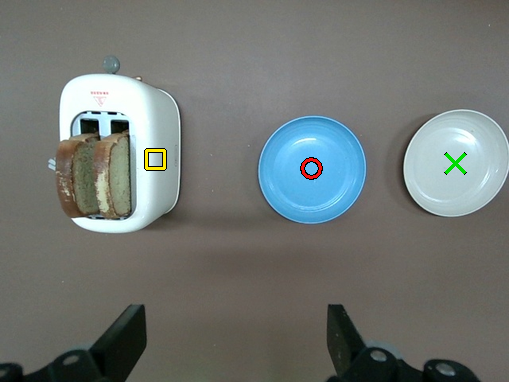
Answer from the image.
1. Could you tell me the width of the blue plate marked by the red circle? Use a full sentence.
The breadth of the blue plate marked by the red circle is about 20.0 centimetres.
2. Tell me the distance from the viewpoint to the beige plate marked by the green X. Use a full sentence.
The camera sees the beige plate marked by the green X at a depth of 58.2 centimetres.
